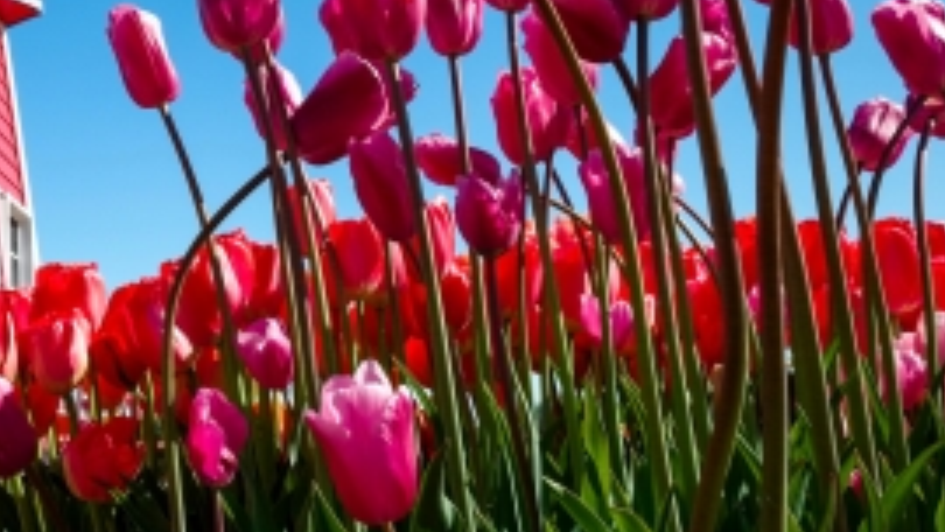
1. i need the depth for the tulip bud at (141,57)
100.9 centimeters
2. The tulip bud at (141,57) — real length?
5.3 centimeters
